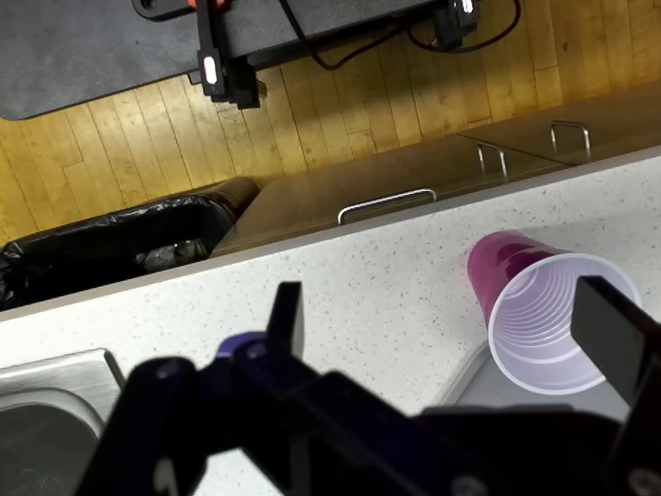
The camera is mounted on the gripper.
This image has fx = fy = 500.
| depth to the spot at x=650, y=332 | 118 mm. |
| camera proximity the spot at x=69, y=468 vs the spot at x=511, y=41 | The spot at x=69, y=468. |
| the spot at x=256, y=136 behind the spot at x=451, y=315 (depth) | 822 mm. |
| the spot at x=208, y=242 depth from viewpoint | 777 mm. |
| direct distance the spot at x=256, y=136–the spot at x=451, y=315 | 932 mm. |
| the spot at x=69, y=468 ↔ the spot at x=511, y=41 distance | 1169 mm. |
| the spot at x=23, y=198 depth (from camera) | 1291 mm. |
